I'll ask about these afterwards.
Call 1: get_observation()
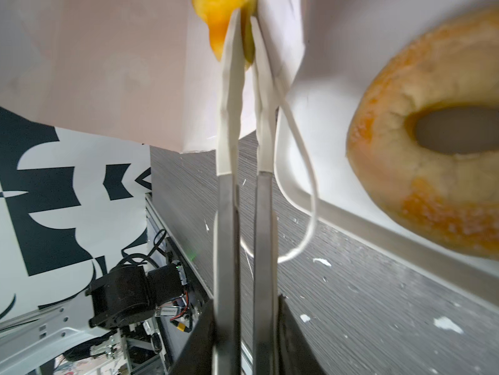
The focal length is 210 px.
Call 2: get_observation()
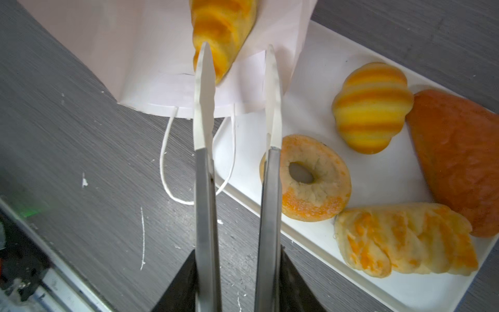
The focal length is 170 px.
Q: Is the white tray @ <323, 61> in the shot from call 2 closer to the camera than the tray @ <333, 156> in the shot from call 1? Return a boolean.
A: False
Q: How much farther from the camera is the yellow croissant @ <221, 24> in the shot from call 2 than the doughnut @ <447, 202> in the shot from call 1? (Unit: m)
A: 0.084 metres
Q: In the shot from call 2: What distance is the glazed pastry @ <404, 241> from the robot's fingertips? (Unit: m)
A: About 0.164 metres
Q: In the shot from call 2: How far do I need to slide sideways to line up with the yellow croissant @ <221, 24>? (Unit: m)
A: Left: 0.013 metres
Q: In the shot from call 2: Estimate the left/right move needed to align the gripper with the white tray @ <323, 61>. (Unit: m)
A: Right: 0.110 metres
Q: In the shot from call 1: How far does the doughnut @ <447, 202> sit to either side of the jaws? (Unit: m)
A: Right: 0.076 metres
